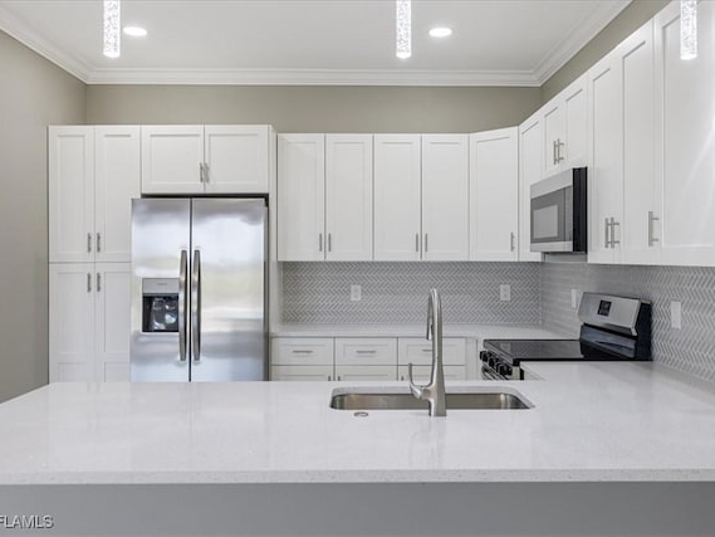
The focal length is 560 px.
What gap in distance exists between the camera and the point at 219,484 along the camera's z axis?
59.3 inches

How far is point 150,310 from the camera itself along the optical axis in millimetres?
3553

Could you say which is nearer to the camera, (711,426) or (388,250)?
(711,426)

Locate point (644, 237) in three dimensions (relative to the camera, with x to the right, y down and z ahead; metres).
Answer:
(1.06, -0.12, 2.05)

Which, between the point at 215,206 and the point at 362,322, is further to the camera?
the point at 362,322

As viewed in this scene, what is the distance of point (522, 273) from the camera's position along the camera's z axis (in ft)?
14.1

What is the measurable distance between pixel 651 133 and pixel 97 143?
335 centimetres

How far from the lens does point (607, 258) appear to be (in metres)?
2.34

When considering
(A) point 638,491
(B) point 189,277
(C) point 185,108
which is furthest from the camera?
(C) point 185,108

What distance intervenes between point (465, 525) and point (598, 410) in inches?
22.5

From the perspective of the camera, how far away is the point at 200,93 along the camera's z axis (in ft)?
13.9

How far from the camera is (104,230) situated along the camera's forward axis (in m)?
3.80

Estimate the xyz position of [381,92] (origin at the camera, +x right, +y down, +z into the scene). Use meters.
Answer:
(0.18, -1.33, 4.25)

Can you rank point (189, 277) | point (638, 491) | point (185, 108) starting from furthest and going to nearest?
1. point (185, 108)
2. point (189, 277)
3. point (638, 491)

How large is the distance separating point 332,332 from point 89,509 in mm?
2354

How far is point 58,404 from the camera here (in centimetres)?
183

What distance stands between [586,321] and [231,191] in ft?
7.72

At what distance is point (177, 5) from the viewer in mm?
3094

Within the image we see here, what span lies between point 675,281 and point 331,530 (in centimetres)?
186

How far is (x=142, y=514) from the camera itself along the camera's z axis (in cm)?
150

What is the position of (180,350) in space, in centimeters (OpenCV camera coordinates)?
(-109, 50, 348)

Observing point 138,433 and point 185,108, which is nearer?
point 138,433

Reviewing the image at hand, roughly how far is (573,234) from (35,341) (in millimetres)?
3326
